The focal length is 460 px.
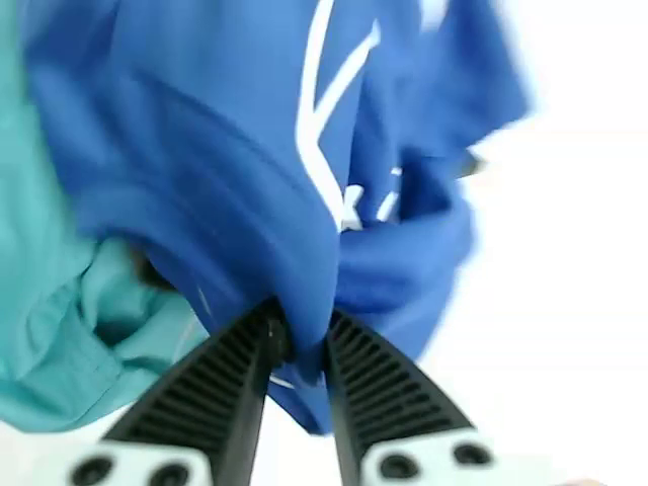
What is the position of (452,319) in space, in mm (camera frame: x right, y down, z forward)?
(67, 40, 238)

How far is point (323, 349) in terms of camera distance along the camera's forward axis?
11.8 centimetres

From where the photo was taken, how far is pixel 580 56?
0.646 ft

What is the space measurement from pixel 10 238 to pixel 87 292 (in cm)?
4.0

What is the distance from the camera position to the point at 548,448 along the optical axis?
0.831 feet

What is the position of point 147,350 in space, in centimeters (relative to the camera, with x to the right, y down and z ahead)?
(-9.1, 5.6, 23.6)

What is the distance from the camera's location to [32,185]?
18.9cm

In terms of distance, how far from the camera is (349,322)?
115 mm

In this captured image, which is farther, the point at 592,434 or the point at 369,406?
the point at 592,434

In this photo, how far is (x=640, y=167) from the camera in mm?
208

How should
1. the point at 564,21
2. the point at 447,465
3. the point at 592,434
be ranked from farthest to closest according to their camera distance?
the point at 592,434 > the point at 564,21 > the point at 447,465

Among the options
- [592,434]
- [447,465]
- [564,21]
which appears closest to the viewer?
[447,465]

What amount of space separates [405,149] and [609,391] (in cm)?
17.1

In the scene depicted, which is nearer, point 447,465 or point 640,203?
point 447,465

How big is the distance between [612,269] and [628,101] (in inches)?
3.08

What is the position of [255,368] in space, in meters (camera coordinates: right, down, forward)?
(-0.015, 0.027, 0.099)

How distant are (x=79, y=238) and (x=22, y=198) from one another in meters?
0.026

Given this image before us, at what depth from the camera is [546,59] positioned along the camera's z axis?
0.199 m

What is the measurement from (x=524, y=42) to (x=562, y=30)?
0.051ft

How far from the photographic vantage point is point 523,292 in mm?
230

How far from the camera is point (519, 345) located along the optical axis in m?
0.238

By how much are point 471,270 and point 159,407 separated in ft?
0.585
